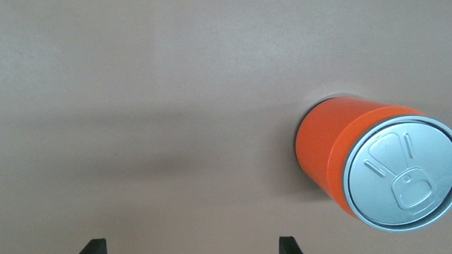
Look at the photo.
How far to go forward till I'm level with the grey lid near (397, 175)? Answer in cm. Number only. 21.9
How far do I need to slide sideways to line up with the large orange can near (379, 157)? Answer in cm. right: 23.3
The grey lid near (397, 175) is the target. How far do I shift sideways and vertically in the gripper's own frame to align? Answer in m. right: 0.260, down: 0.020
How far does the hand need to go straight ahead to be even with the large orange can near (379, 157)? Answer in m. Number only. 0.218
